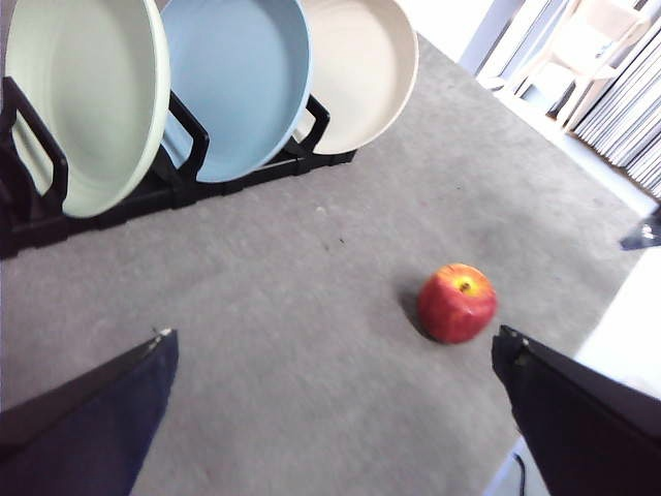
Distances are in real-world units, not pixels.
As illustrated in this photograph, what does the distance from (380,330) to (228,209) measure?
0.633 ft

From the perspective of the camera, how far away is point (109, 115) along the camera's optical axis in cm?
36.9

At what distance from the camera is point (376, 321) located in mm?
451

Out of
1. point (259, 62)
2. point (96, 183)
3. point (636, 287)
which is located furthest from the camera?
point (636, 287)

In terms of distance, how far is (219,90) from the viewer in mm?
459

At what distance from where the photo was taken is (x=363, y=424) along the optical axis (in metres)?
0.375

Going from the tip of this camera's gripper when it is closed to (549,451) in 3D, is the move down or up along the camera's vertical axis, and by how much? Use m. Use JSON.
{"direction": "down", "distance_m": 0.019}

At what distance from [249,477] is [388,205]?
358 mm

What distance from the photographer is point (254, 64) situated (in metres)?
0.446

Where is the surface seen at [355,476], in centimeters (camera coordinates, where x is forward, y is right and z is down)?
(34.5, 1.3, 16.7)

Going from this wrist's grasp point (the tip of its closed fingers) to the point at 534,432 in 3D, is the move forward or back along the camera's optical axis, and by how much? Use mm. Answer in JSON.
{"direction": "back", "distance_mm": 19}

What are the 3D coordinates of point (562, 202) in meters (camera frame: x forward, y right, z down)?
(0.765, 0.364, -0.076)

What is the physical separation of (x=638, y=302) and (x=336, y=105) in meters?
0.500

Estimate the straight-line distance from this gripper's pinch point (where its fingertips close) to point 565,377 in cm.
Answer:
5.8

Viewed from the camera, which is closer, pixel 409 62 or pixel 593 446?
pixel 593 446

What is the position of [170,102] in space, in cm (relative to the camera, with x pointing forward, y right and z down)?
(43.2, -15.3, -13.4)

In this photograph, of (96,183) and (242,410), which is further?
(96,183)

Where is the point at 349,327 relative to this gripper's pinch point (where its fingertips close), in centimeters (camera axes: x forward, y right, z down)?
(30.1, 1.1, 4.6)

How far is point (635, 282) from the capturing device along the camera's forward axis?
693 millimetres

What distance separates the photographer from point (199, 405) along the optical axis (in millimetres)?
337

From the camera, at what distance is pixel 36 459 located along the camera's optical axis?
0.256 feet

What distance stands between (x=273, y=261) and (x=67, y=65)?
0.780 feet

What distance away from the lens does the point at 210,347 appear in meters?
0.368

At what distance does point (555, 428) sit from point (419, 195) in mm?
532

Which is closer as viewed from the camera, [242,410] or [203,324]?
[242,410]

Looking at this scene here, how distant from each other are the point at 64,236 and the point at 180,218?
0.097 m

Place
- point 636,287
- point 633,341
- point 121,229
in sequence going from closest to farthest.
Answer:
point 121,229, point 633,341, point 636,287
